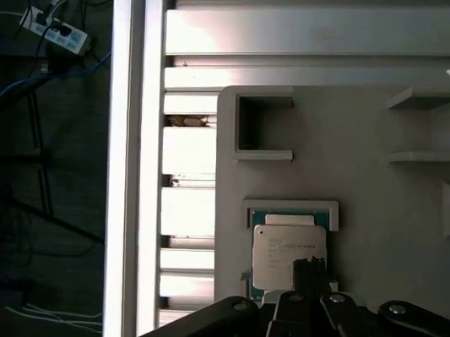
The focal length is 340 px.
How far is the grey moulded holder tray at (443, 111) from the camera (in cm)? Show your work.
Physical size ≈ 3.8 cm
Edge pixels: (430, 87), (433, 161)
Size in the image = √((433 - 430)² + (161 - 87)²) = 74 px
Distance from the camera = focal length × physical size / size in the image = 340 × 3.8 / 74 = 17.5 cm
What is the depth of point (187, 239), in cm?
22.4
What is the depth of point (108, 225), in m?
0.22
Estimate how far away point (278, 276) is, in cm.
19.6
